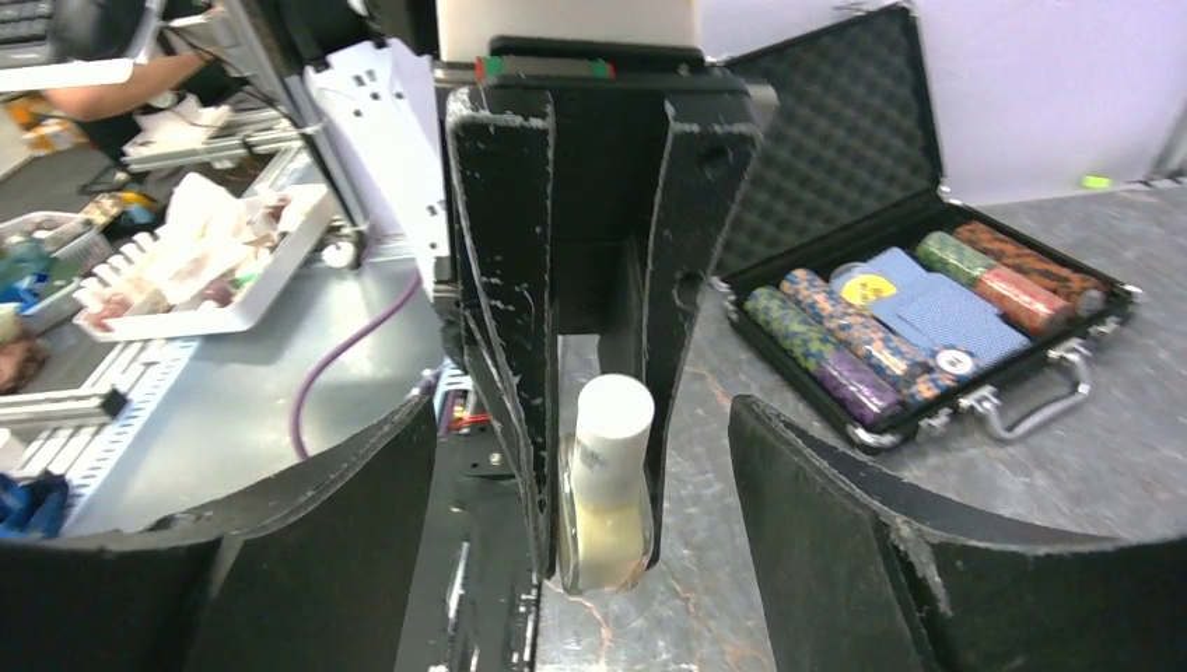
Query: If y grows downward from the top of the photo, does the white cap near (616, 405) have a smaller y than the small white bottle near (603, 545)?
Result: yes
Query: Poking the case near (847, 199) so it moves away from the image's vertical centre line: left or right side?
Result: left
